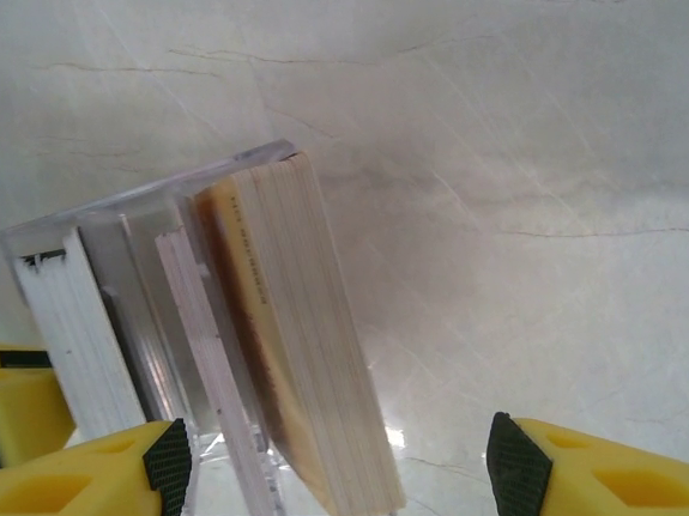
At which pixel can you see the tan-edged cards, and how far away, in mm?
(301, 338), 99 mm

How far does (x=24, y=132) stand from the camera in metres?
0.179

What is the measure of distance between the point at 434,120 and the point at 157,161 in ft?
0.337

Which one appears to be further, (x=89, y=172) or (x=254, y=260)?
(x=89, y=172)

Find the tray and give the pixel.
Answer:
[146, 224]

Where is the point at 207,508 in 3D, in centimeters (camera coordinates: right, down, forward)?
(-6.1, 11.1, 20.4)

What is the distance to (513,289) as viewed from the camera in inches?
6.77

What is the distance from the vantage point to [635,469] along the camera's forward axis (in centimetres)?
7.0

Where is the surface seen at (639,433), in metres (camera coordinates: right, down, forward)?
(0.111, 0.066, 0.178)

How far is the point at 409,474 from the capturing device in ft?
0.624

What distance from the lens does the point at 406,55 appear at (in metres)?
0.161

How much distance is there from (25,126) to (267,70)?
0.099 meters

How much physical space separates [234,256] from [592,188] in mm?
125

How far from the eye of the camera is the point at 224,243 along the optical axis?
114 millimetres

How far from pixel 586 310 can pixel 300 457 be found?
11.6 centimetres

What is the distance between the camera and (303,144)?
6.67 inches

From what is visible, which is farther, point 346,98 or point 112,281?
point 346,98

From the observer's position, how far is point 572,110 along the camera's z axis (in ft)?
0.521

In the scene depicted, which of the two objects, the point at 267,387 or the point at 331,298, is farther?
the point at 267,387
